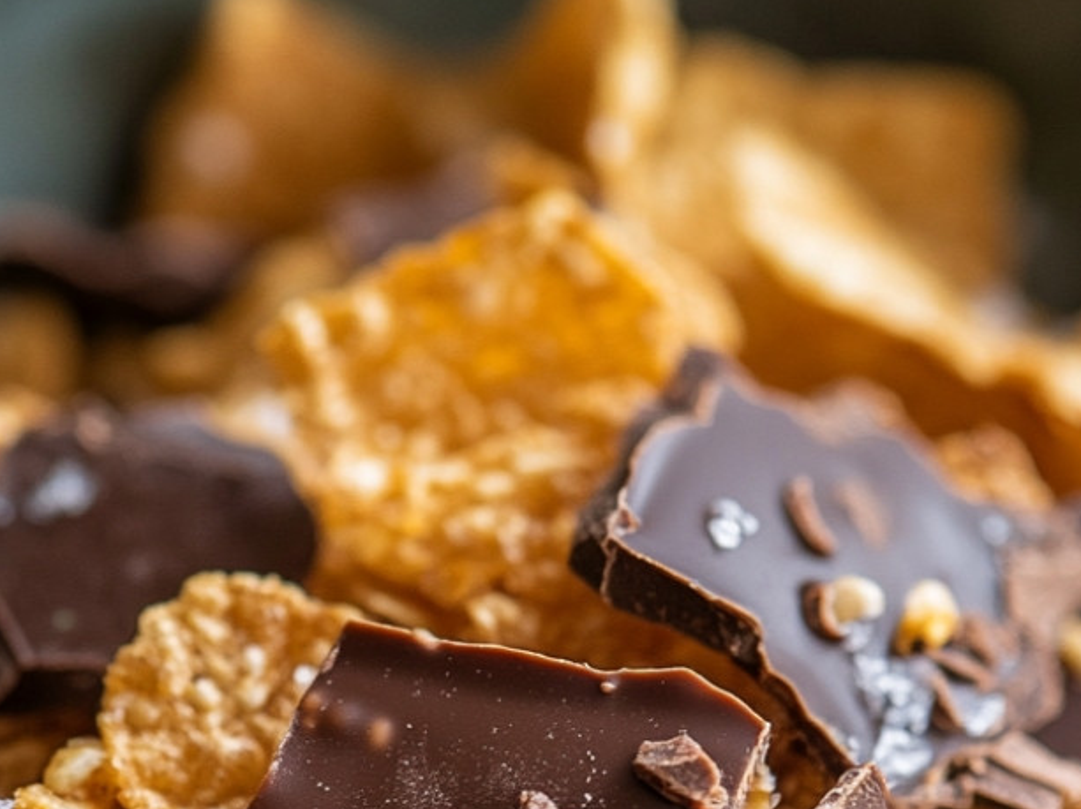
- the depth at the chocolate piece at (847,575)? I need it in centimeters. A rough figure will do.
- 17 cm
